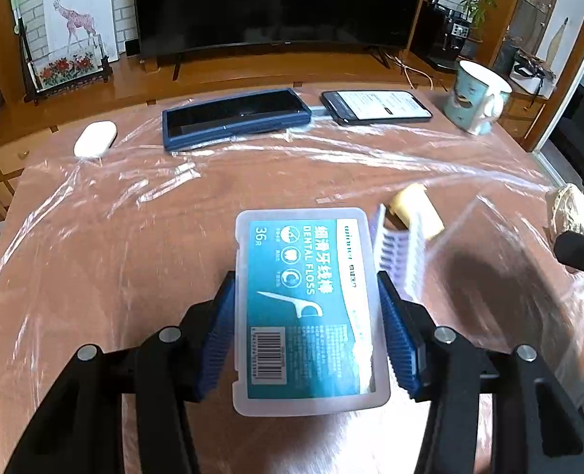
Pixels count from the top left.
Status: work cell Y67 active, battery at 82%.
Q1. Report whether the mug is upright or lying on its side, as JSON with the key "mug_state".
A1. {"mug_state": "upright"}

Q2. Does the pale yellow stub at (418, 211) lie beyond 0.09 meters of the camera?
A2. yep

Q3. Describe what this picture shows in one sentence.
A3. A black gripper is positioned around a dental floss container with a blue label, above a brown table covered in clear plastic, with phones, a mug and other small items behind it.

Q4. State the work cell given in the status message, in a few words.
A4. Work cell Y67

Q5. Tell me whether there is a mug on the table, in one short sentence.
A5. Yes, there is a mug on the table.

